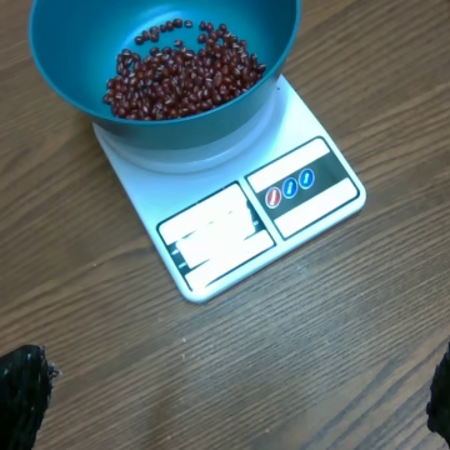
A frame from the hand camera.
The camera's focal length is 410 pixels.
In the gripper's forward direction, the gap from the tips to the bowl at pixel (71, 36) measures 9.3 inches.
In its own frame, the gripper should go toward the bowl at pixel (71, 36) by 4.8 inches to the left and 2.6 inches up.
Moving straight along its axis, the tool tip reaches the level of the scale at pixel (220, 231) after 7.3 inches.
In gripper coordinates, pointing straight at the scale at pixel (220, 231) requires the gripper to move down.
